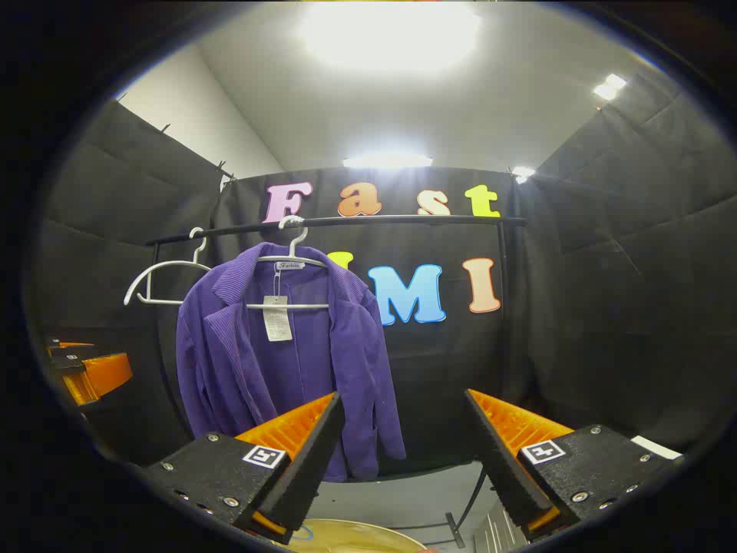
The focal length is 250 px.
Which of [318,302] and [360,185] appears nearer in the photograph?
[318,302]

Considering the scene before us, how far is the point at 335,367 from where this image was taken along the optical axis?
1.452ft

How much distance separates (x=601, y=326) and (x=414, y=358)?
74.7 centimetres

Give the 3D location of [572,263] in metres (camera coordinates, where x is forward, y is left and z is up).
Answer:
(0.699, -0.762, 0.065)

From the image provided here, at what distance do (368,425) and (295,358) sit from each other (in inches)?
9.65

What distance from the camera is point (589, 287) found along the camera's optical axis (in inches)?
23.58

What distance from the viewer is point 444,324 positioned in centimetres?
98.7

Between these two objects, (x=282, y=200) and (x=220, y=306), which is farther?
(x=282, y=200)

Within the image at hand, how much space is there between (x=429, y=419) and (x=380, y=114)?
9.155 feet

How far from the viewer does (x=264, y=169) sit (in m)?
2.525

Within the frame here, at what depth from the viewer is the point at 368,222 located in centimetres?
44.5

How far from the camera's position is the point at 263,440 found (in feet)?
0.264

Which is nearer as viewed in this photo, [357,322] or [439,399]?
[357,322]

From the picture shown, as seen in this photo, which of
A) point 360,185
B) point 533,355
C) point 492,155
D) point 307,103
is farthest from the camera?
point 492,155

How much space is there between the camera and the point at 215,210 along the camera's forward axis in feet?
3.916

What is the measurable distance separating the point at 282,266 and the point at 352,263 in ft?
2.183

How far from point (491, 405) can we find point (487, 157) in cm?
319.0

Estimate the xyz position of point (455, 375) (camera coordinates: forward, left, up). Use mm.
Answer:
(940, -366, -490)

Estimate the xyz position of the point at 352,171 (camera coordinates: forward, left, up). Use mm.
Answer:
(1242, 101, 647)

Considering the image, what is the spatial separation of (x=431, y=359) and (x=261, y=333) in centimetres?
77.6

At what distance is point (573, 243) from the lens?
697 millimetres

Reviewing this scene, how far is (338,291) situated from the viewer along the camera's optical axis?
464 millimetres

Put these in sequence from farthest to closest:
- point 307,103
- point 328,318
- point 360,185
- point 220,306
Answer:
point 307,103, point 360,185, point 328,318, point 220,306
